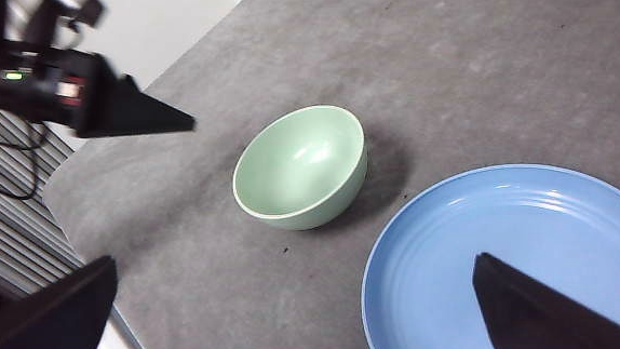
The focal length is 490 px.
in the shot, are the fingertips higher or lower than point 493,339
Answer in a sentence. The fingertips are higher in the shot.
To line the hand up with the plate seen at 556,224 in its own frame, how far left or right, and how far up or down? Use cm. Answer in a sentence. The alignment correction needed for the plate seen at 556,224 in the gripper's own frame is 18.6 centimeters right and 10.2 centimeters down.
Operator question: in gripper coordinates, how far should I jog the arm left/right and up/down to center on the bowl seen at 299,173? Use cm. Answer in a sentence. The alignment correction needed for the bowl seen at 299,173 in gripper coordinates is 0.5 centimeters right and 13.3 centimeters down.
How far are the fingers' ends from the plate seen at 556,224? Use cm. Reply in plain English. Straight-line range from the fingertips to the plate seen at 556,224: 29.3 centimeters.
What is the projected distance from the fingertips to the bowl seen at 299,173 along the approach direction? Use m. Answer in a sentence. In the gripper's forward direction, the gap from the tips to the bowl seen at 299,173 measures 0.364 meters.
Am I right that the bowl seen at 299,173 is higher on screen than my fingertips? Yes.
